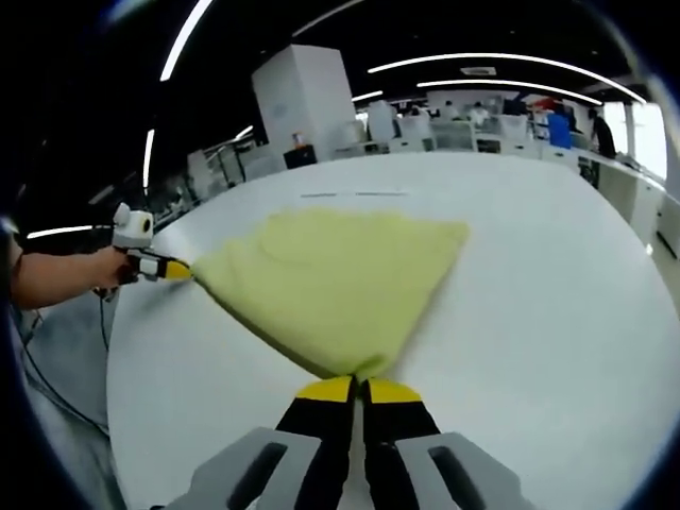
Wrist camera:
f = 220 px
i need the depth for the spot at (216, 208)
about 853mm
i need the depth for the spot at (534, 300)
about 126mm
i need the depth for the spot at (377, 90)
about 4254mm
i need the depth for the spot at (219, 201)
about 1101mm
i need the depth for the spot at (393, 156)
about 837mm
i need the depth for the spot at (466, 153)
about 698mm
Estimate depth: the spot at (277, 222).
about 358mm
What distance separates the spot at (219, 201) from the spot at (534, 300)?
about 1388mm
